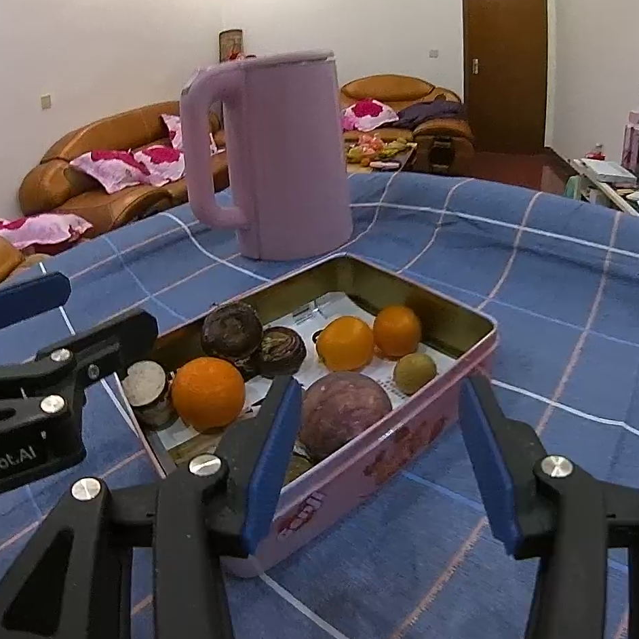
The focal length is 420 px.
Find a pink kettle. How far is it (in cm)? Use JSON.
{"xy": [283, 121], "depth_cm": 37.7}
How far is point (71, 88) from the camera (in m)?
2.113
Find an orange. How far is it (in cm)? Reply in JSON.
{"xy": [208, 387], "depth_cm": 21.9}
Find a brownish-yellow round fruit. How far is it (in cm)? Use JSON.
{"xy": [397, 330], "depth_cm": 27.7}
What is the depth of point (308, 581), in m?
0.150
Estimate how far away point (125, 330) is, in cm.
13.3
